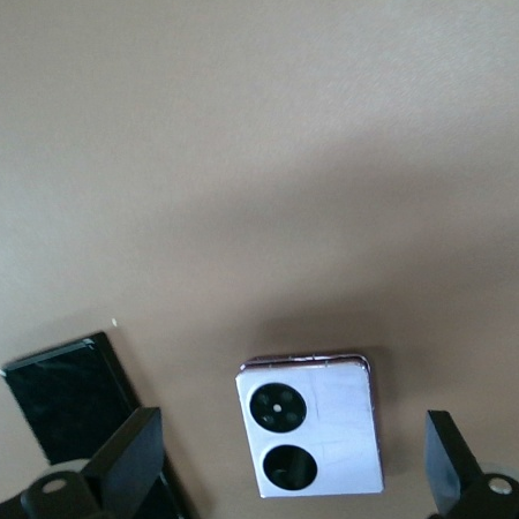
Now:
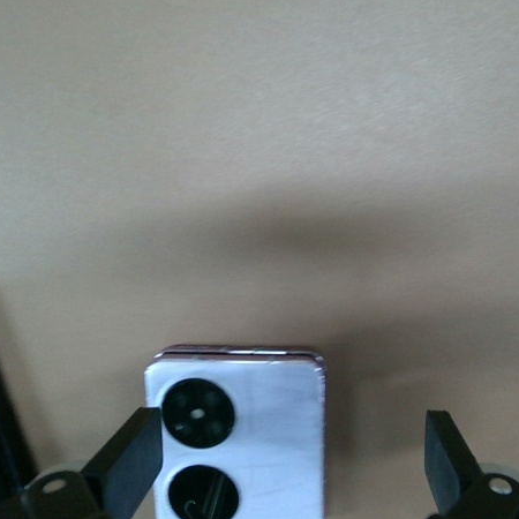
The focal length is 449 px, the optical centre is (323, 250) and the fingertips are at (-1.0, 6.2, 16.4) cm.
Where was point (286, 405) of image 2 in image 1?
[343, 396]
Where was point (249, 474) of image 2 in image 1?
[321, 449]
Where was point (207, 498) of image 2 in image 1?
[291, 468]
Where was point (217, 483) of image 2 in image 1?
[298, 457]
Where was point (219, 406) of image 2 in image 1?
[293, 401]
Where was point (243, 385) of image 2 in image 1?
[309, 384]
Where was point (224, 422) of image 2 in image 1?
[297, 413]
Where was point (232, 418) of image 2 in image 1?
[304, 409]
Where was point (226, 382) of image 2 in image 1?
[296, 383]
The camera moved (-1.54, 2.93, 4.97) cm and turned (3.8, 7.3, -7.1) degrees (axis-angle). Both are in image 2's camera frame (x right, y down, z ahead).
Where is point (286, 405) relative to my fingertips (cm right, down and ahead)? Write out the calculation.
Same point in image 1: (343, 396)
Lens distortion: small
Corrected for the turn = (343, 396) rotated by (-3.8, -7.3, 7.1) degrees = (265, 428)
Shift in y = 428 − 405 = 23 px
Pixels from centre = 428 − 250 = 178 px
Depth = (focal length × move down − pixels from centre × move ahead) ÷ shift = (449 × 2.93 − 178 × 4.97) ÷ 23 = (1315.57 − 884.66) ÷ 23 = 430.91 ÷ 23 = 18.7 cm
Right of the camera = (x − centre x) × depth ÷ focal length = (286 − 323) × 18.7 ÷ 449 = -1.5 cm
Down from the camera = (y − centre y) × depth ÷ focal length = (405 − 250) × 18.7 ÷ 449 = 6.5 cm
From the fingertips = (right, down, depth) − fingertips = (-1.5, 6.5, 18.7) − (-1.0, 6.2, 16.4) = (-0.5, 0.3, 2.3) cm
Between the fingers? no
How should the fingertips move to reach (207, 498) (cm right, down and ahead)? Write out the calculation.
Same point in image 1: (291, 468)
Lens distortion: small
Corrected for the turn = (291, 468) rotated by (-3.8, -7.3, 7.1) degrees = (200, 502)
Shift in x = 200 − 207 = -7 px, too small to triangulate
Depth ≈ 19.4 cm
Right of the camera ≈ -5.1 cm
Down from the camera ≈ 10.9 cm
From the fingertips = (right, down, depth) − fingertips = (-5.1, 10.9, 19.4) − (-1.0, 6.2, 16.4) = (-4.1, 4.7, 3.0) cm
Between the fingers? no
